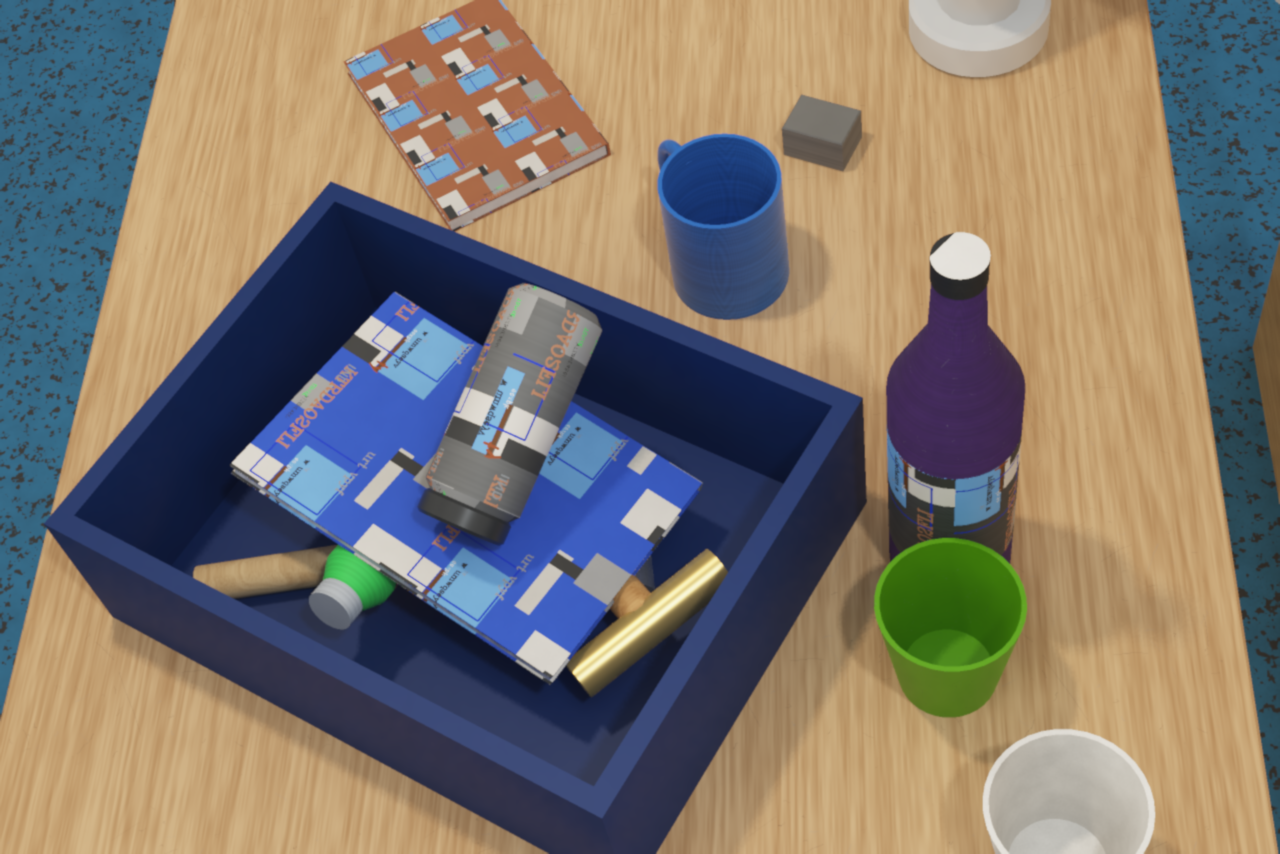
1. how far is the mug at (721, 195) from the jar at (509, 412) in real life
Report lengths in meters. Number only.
0.309
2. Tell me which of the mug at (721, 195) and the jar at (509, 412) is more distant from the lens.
mug
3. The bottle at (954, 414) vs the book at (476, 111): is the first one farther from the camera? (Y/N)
N
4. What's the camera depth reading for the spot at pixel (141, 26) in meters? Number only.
2.584
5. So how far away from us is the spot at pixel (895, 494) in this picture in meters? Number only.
1.112
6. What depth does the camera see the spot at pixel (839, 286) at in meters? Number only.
1.329
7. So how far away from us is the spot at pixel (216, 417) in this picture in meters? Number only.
1.243
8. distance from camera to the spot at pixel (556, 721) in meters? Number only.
1.166
